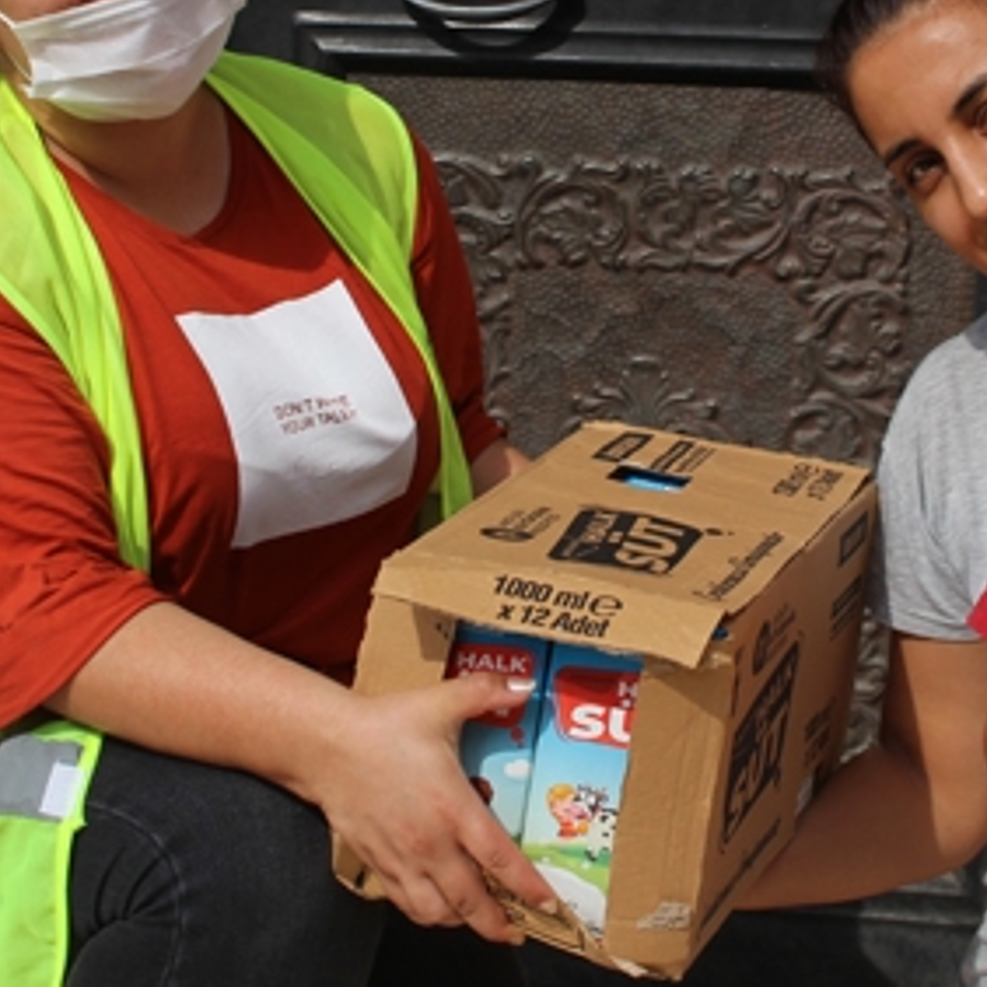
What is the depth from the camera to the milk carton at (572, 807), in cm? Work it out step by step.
Opposite edges: (633, 656), (594, 935)
Real size across the line of sight ~ 21.0 cm
Apparent size = sqrt((633 - 594)**2 + (935 - 656)**2) = 282 px
Focal length ~ 2270 px
Depth = focal length * real size / apparent size = 2270 * 21.0 / 282 = 169.0 cm
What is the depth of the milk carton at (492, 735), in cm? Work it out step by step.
Opposite edges: (544, 640), (510, 836)
Real size across the line of sight ~ 15.0 cm
Apparent size = sqrt((544 - 510)**2 + (836 - 640)**2) = 199 px
Depth = focal length * real size / apparent size = 2270 * 15.0 / 199 = 171.1 cm
